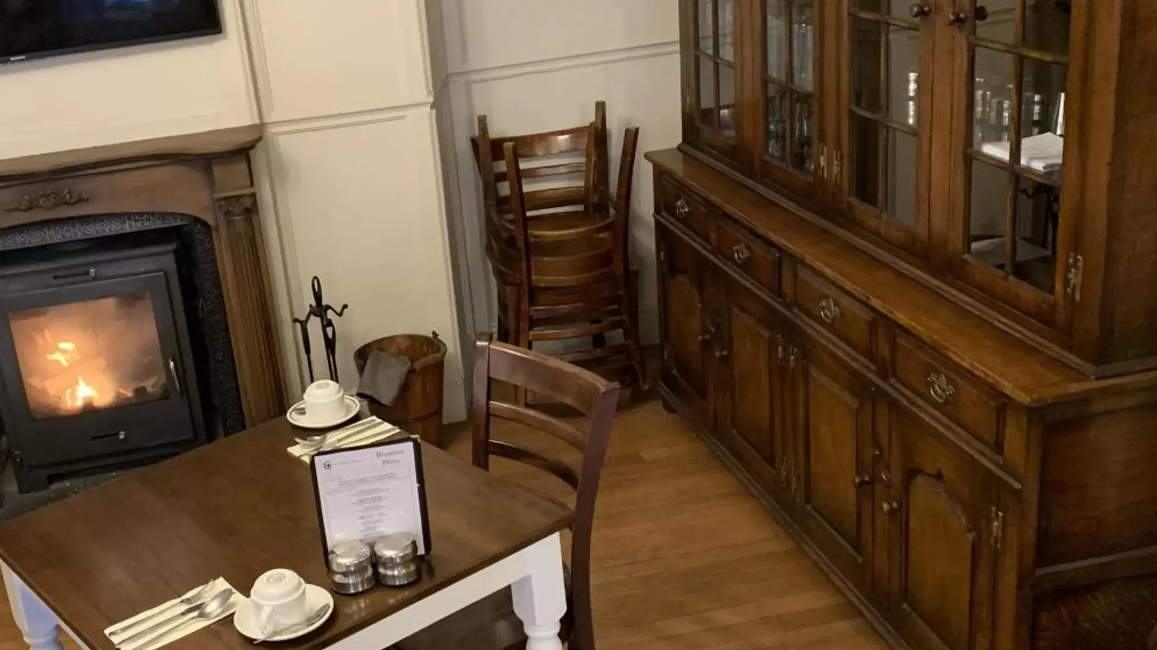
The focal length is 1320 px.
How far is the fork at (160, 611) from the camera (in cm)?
207.8
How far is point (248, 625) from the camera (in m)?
2.006
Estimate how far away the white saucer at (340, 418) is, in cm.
265.2
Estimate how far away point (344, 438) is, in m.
2.584
